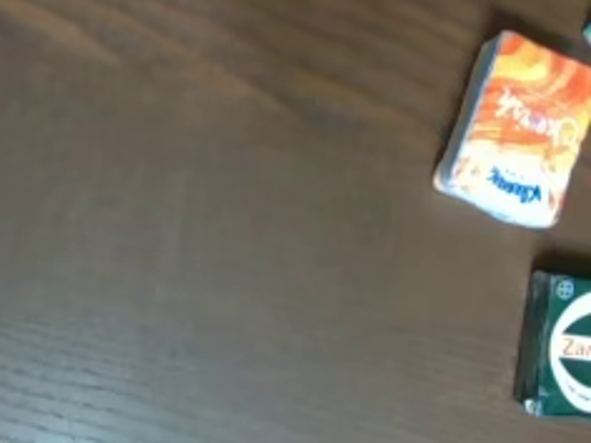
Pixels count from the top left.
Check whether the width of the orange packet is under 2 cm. No
